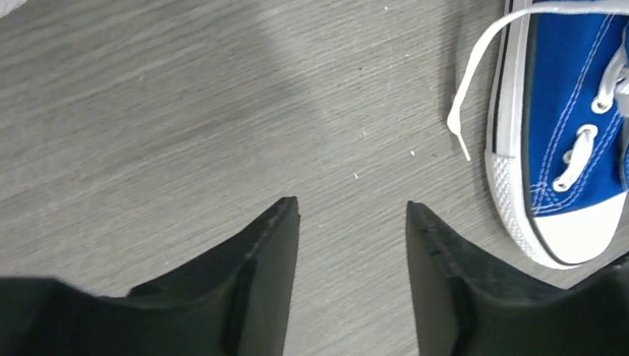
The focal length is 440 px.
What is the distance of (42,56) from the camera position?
17.2cm

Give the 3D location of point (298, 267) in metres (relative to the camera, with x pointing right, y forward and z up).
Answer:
(-0.008, 0.245, -0.048)

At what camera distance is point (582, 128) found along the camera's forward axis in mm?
210

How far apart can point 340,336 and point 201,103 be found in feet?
0.542

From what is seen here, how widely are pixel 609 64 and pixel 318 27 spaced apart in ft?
0.456

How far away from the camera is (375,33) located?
8.11 inches

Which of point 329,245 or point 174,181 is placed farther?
point 329,245

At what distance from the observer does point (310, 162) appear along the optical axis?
223mm

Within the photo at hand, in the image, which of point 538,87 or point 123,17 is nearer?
point 123,17

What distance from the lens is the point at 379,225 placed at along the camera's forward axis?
0.251 meters

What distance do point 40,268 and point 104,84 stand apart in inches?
3.38

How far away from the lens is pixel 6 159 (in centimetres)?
18.2

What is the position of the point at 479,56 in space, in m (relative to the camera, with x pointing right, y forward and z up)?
(0.084, 0.212, 0.062)

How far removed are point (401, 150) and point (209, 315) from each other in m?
0.187

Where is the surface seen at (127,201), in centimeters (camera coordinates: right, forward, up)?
(-8.1, 20.3, -1.0)

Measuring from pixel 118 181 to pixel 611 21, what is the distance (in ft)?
0.764

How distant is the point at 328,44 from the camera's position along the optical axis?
0.202 m

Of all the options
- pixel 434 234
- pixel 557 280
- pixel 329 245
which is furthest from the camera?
pixel 557 280

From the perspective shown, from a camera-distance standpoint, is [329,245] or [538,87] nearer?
[538,87]

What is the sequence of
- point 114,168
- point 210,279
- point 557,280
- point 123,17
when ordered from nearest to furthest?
1. point 210,279
2. point 123,17
3. point 114,168
4. point 557,280

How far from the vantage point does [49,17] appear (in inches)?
6.59

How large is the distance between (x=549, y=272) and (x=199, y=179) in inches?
10.36

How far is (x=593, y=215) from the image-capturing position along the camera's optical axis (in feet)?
0.802
